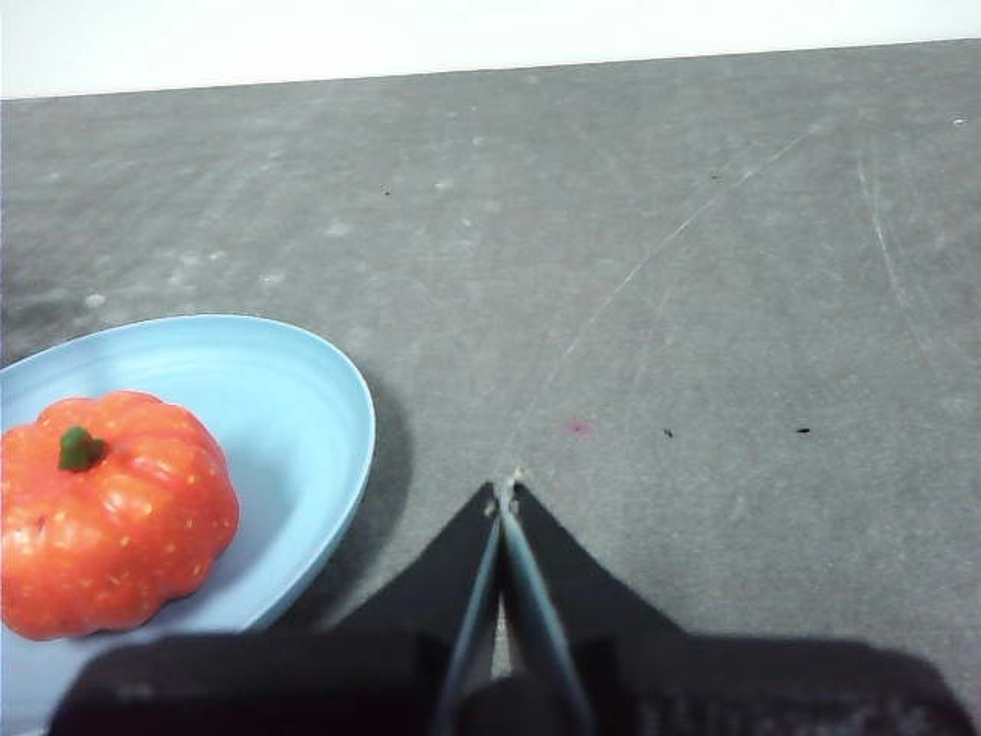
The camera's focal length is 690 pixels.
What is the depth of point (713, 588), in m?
0.226
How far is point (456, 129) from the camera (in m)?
0.576
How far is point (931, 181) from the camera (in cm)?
43.1
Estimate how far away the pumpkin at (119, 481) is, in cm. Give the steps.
Physical size ≈ 7.6 cm
Opposite edges: (119, 391), (119, 629)
Size in pixels = 629 − 391 = 238 px
Depth = focal length × physical size / size in pixels = 690 × 7.6 / 238 = 22.0 cm
